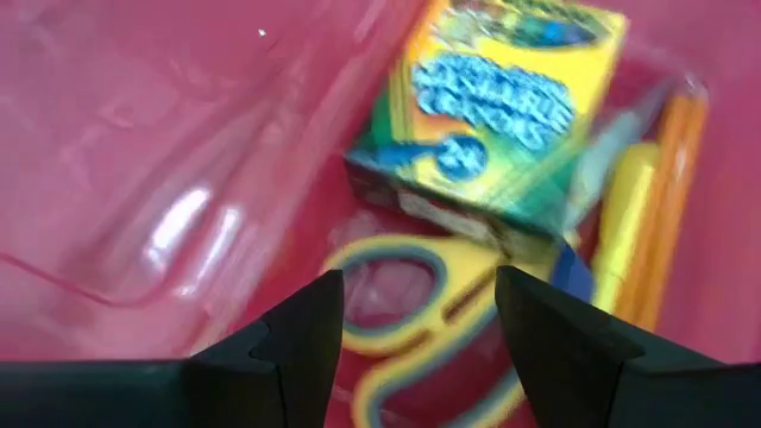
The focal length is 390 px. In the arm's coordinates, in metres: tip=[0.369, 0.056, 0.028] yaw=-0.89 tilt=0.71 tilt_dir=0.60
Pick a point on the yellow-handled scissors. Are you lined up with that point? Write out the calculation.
Yellow-handled scissors: pixel (398, 312)
Where the gripper would land, going straight down: (407, 300)
Gap right in the picture ≈ -0.003 m
Gap up in the picture ≈ -0.004 m
Picture right, in the arm's axes = (cos(yaw), sin(yaw)) = (cos(-0.89), sin(-0.89)) = (0.629, -0.777)
Picture up, in the arm's axes = (-sin(yaw), cos(yaw)) = (0.777, 0.629)
Move = gap right × picture right + gap up × picture up = -0.003 × (0.629, -0.777) + (-0.004) × (0.777, 0.629) = (-0.005, 0.000) m
Goal = tip + move = (0.369, 0.056) + (-0.005, 0.000) = (0.364, 0.056) m
Distance to move = √((-0.005)² + 0.000²) = 0.005 m
Lined up (within 0.02 m)? 0.005 < 0.02, so yes
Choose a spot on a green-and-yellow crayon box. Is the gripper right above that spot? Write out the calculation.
Green-and-yellow crayon box: pixel (500, 107)
Where the gripper would land, going straight down: (407, 300)
Gap right in the picture ≈ 0.028 m
Gap up in the picture ≈ 0.058 m
Picture right, in the arm's axes = (cos(yaw), sin(yaw)) = (cos(-0.89), sin(-0.89)) = (0.629, -0.777)
Picture up, in the arm's axes = (-sin(yaw), cos(yaw)) = (0.777, 0.629)
Move = gap right × picture right + gap up × picture up = 0.028 × (0.629, -0.777) + 0.058 × (0.777, 0.629) = (0.063, 0.015) m
Goal = tip + move = (0.369, 0.056) + (0.063, 0.015) = (0.432, 0.071) m
Distance to move = √(0.063² + 0.015²) = 0.065 m
Lined up (within 0.02 m)? 0.065 ≥ 0.02, so no
